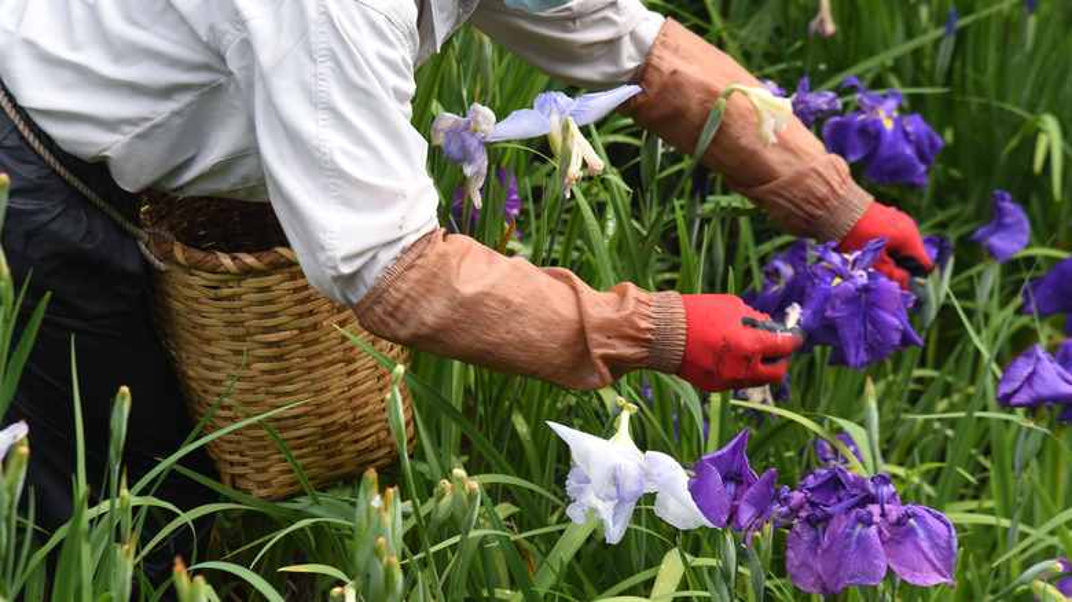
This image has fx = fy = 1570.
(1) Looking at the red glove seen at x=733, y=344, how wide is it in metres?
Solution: 0.1 metres
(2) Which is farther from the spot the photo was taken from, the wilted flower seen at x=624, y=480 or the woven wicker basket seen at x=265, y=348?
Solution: the woven wicker basket
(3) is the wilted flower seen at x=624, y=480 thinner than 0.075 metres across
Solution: no
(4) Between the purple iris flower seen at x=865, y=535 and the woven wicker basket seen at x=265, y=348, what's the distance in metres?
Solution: 0.6 metres
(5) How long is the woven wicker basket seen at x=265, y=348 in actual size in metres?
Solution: 0.3 metres
